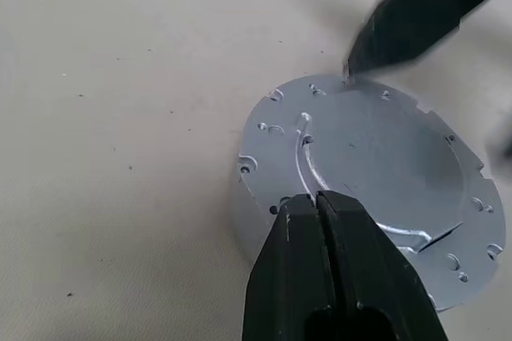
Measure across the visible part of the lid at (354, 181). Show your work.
Physical size ≈ 10.0 cm
Endpoints: (238, 149), (504, 224)
Size in pixels = sqrt((504 - 238)^2 + (224 - 149)^2) = 276 px
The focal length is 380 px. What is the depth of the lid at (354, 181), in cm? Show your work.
Depth = focal length * physical size / size in pixels = 380 * 10.0 / 276 = 13.8 cm
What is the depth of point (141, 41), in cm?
17.6
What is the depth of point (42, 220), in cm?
11.9
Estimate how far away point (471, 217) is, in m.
0.134
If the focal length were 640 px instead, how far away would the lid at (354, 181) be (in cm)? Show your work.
Depth = focal length * physical size / size in pixels = 640 * 10.0 / 276 = 23.2 cm
